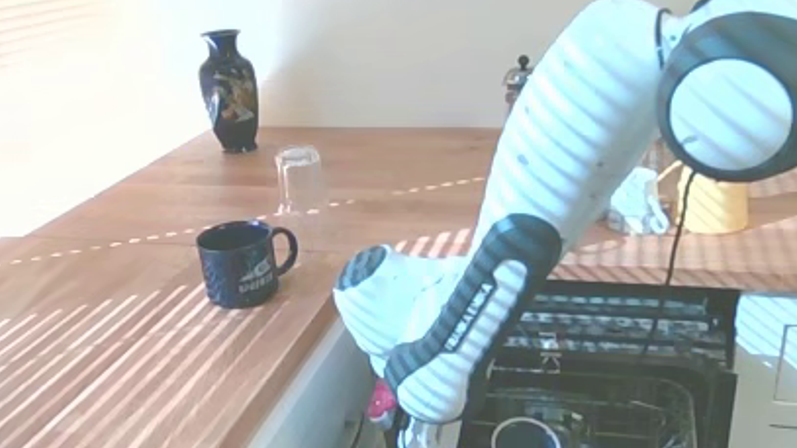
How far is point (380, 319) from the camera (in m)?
0.81
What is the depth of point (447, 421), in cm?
90.8
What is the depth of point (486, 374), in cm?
71.8
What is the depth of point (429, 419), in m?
0.87
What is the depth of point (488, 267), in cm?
66.1
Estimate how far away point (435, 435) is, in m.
0.88
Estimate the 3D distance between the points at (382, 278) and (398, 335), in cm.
6.8
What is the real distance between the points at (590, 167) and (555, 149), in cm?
3.2
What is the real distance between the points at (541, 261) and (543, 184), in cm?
6.4
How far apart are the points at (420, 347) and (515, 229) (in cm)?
15.6
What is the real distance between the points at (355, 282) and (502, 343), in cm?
18.2
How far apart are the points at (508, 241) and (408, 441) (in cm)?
30.6
